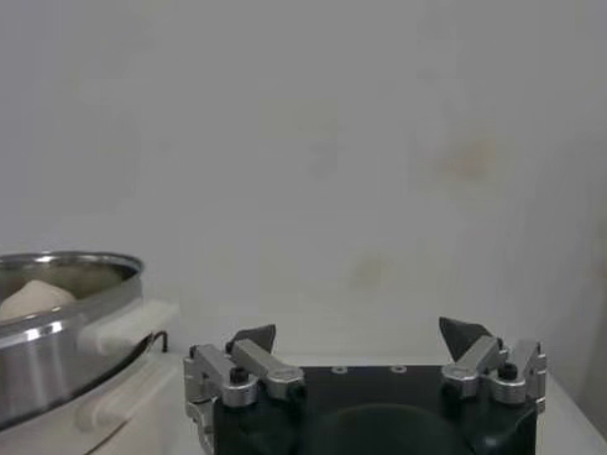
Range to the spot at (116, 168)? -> About 691 millimetres.
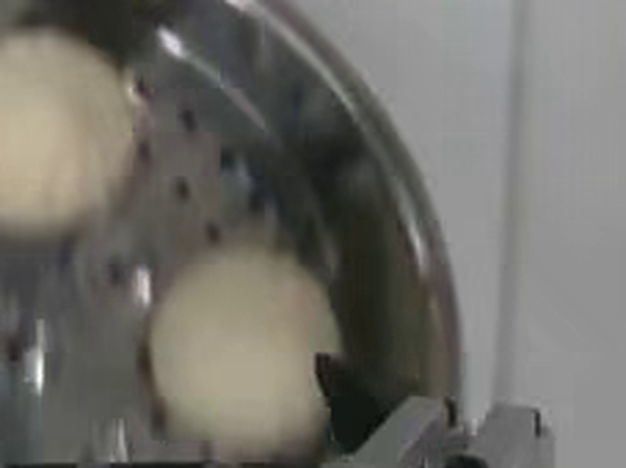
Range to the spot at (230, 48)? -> About 354 millimetres.
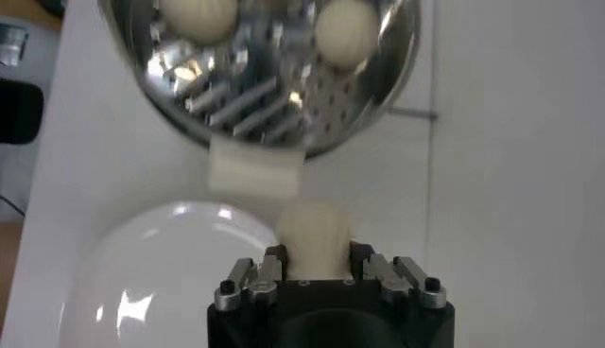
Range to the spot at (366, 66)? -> About 361 millimetres.
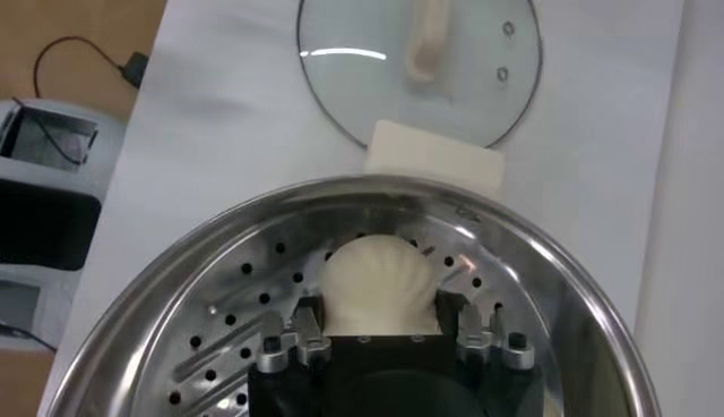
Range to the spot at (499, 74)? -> About 425 millimetres.
